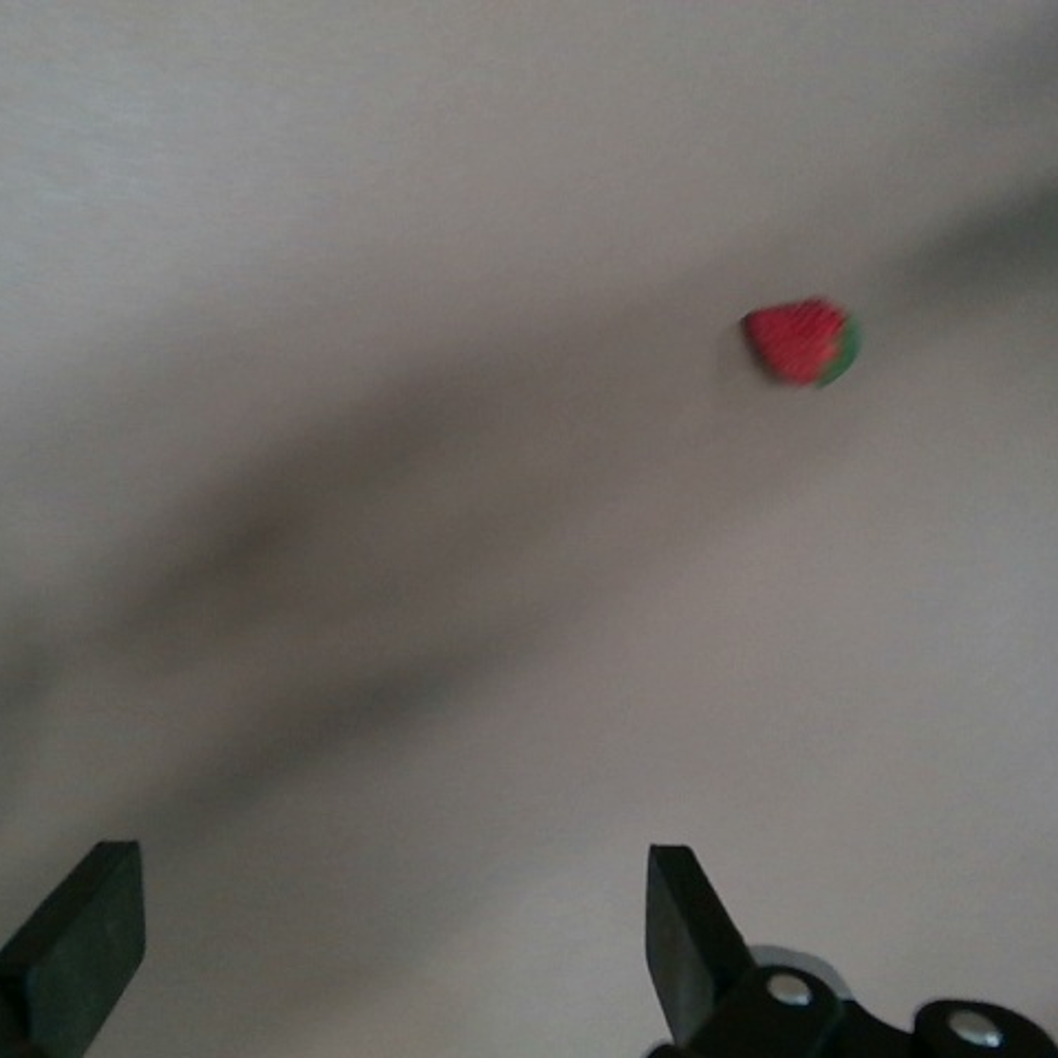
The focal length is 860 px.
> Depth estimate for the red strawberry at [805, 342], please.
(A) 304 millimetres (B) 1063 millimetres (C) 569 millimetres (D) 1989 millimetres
A
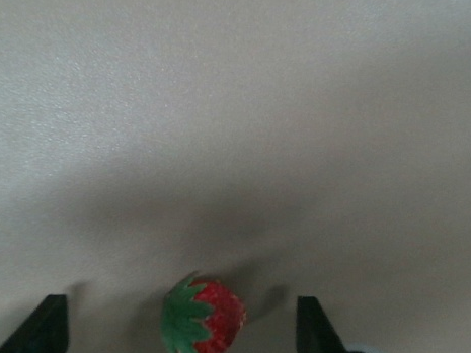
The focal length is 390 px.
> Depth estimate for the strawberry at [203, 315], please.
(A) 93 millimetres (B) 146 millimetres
B
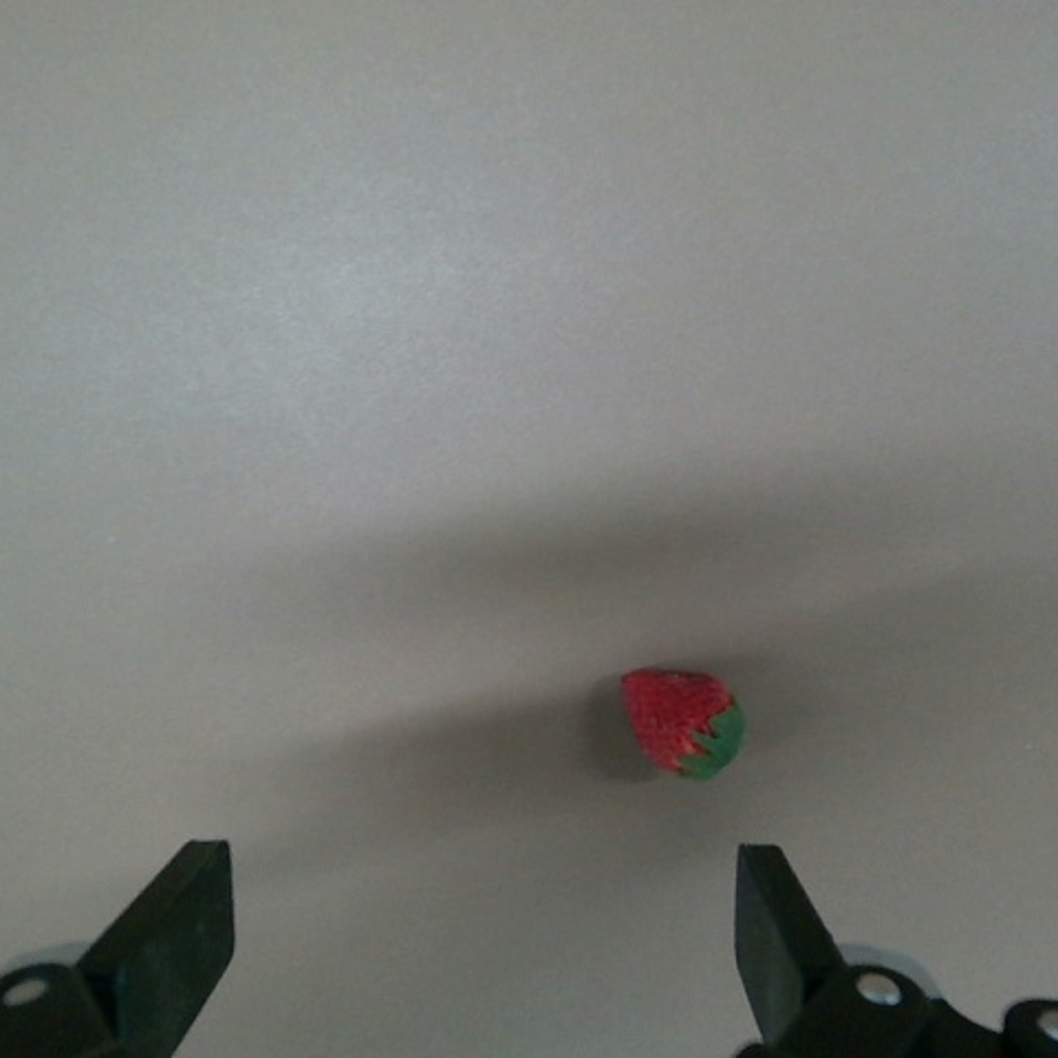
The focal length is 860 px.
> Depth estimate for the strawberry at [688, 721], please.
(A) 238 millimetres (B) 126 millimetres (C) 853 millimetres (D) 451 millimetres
A
